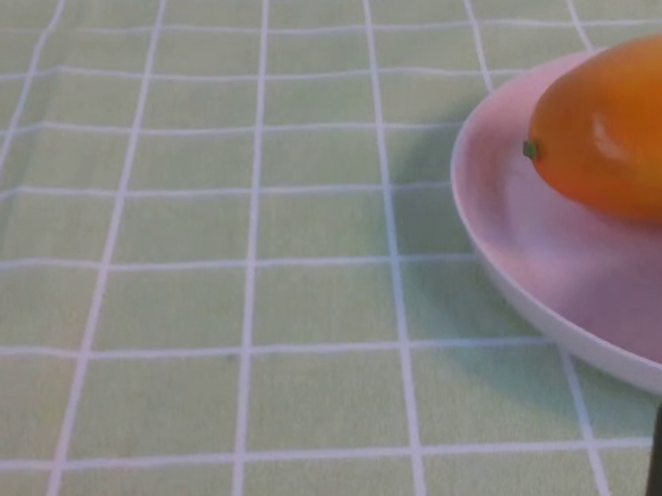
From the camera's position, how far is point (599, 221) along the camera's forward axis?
31.7cm

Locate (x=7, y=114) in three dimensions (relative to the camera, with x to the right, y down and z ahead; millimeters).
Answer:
(-128, -53, 387)

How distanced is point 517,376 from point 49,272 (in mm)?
154

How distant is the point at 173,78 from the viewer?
0.40 meters

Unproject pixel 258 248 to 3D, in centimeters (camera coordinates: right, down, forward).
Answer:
(-2.4, 0.0, 32.0)

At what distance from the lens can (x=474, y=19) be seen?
43.1 centimetres

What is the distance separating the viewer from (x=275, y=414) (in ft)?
0.88

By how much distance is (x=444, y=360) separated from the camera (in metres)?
0.28

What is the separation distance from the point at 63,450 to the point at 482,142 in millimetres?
174

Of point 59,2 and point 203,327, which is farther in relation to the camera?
point 59,2

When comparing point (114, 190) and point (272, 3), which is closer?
point (114, 190)

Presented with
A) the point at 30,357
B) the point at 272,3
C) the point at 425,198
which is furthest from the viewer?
the point at 272,3

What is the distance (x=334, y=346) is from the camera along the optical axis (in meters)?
0.28

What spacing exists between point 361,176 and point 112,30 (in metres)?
0.16

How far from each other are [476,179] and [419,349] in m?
0.08

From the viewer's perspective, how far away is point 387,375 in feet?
0.90

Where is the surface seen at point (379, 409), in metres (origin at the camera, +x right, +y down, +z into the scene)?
(0.014, 0.045, 0.266)

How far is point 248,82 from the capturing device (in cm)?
39.8

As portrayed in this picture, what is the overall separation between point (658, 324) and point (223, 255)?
5.50 inches

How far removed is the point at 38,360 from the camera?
0.940 ft

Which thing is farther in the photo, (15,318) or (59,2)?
(59,2)

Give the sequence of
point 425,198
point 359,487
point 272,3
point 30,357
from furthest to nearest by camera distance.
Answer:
point 272,3
point 425,198
point 30,357
point 359,487

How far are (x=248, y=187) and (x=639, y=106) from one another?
0.454 feet
